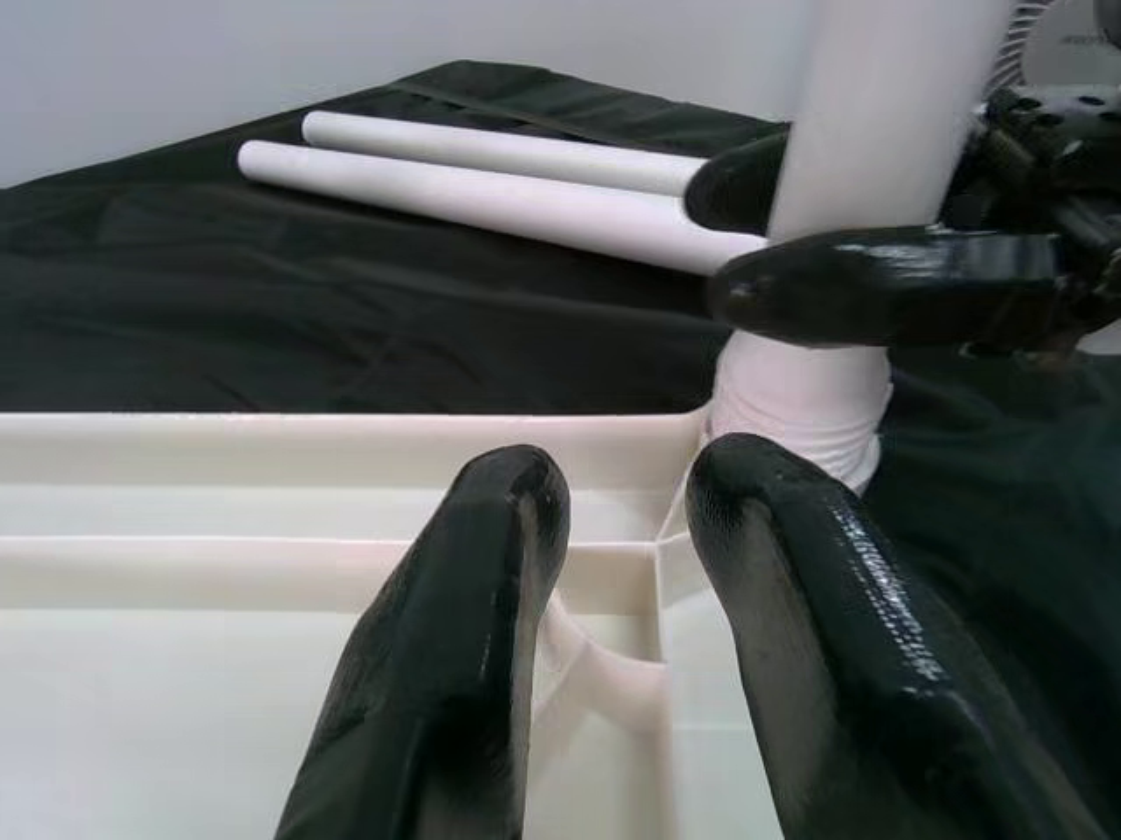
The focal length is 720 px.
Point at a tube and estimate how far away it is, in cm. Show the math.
Position in the image: (617, 223)
Edges: (495, 229), (506, 174)
Apparent size = sqrt((506 - 495)^2 + (229 - 174)^2) = 56 px
Physical size ≈ 3.1 cm
Depth = focal length * physical size / apparent size = 720 * 3.1 / 56 = 39.9 cm
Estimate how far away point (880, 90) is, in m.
0.146
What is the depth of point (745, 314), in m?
0.176
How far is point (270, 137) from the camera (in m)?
0.587
